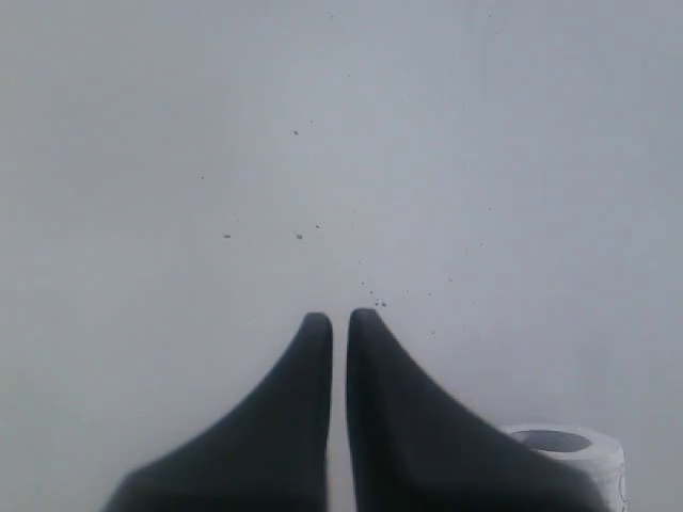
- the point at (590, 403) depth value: 64 cm.
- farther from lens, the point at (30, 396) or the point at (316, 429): The point at (30, 396).
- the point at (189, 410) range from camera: 64 cm.
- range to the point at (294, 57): 66 cm.
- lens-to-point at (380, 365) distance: 9 cm.
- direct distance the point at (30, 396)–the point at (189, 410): 19 cm.
